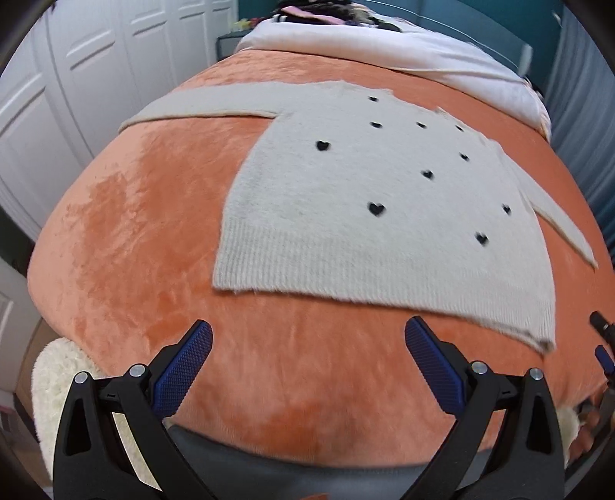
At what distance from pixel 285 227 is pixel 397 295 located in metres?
0.125

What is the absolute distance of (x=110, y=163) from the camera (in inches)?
11.24

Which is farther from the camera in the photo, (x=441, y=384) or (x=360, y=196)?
(x=360, y=196)

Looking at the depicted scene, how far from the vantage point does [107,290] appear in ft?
0.588

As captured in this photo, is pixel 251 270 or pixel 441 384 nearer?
pixel 441 384

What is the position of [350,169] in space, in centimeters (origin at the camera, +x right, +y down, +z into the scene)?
(5.7, -10.4, 28.8)

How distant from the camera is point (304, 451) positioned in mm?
141

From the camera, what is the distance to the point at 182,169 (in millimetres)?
277

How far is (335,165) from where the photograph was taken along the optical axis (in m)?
0.288

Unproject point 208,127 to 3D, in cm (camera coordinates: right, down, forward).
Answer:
(-16.3, -20.6, 33.7)

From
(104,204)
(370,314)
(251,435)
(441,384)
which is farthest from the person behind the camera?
(104,204)

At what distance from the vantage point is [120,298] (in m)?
0.179

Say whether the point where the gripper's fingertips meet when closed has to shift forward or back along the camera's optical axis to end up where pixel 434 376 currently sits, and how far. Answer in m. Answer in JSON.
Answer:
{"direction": "back", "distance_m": 0.057}

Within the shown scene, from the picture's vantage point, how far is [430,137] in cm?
37.1

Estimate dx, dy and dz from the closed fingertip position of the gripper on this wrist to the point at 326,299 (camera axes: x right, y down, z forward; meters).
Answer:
(0.018, 0.007, 0.071)

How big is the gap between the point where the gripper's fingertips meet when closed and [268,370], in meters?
0.078

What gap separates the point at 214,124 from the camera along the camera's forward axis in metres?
0.343

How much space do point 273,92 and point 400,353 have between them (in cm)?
48.9

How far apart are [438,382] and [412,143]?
0.381 metres

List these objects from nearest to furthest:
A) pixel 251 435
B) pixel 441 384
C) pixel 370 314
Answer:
pixel 441 384 → pixel 251 435 → pixel 370 314

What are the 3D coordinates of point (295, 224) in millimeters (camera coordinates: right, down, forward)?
(-10, -26, 234)

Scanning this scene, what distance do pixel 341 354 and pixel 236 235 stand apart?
5.57 inches

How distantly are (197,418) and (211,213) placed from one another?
20.3 cm

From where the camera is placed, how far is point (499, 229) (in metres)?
0.263

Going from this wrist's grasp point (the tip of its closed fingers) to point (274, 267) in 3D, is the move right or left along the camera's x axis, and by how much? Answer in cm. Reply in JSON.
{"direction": "left", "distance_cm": 2.7}

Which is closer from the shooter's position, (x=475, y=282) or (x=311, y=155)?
(x=475, y=282)

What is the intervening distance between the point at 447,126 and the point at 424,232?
0.365 meters
